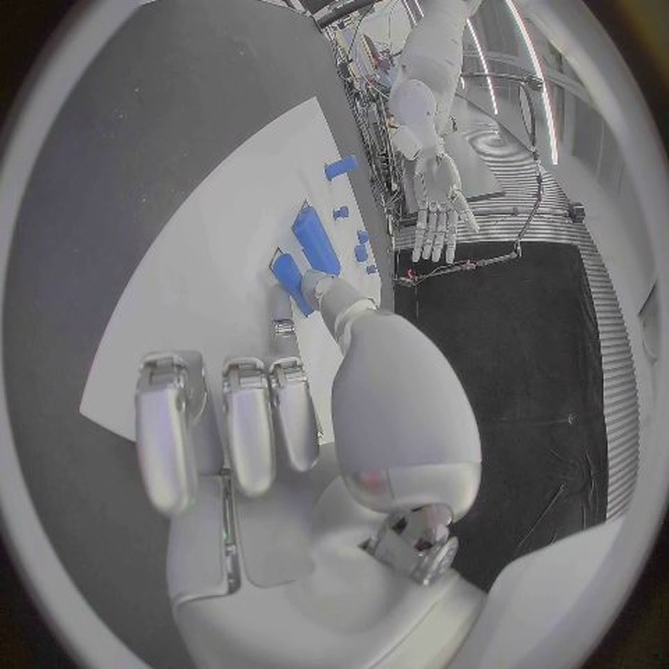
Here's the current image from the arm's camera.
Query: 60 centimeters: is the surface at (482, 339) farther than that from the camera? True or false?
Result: true
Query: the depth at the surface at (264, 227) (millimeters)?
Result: about 138 millimeters
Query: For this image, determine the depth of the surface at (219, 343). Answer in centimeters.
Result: about 10.7 centimeters
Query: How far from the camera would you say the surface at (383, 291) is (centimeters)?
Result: about 58.7 centimeters
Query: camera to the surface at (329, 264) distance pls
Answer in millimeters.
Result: about 181 millimeters
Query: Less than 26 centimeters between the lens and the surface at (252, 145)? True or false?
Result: true
